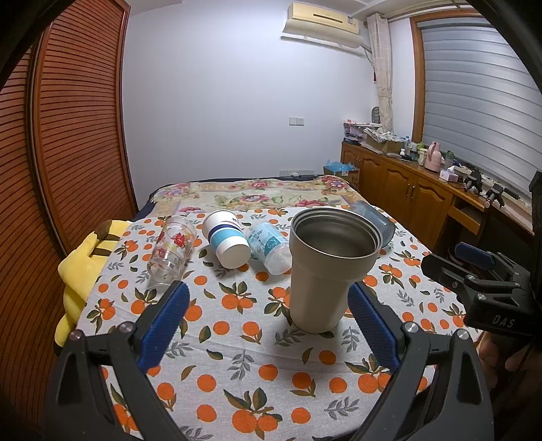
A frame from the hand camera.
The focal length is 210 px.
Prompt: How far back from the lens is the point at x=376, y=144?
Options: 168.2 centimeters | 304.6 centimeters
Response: 168.2 centimeters

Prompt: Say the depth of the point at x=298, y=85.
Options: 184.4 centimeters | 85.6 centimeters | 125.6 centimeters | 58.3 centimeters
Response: 184.4 centimeters

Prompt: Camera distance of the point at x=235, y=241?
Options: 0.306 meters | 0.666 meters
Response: 0.306 meters

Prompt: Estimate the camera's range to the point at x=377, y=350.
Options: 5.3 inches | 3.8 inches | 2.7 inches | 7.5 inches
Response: 2.7 inches

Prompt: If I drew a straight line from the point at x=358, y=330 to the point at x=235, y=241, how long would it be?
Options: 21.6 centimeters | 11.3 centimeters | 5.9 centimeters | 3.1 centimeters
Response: 21.6 centimeters

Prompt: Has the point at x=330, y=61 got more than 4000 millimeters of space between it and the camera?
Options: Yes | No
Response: No

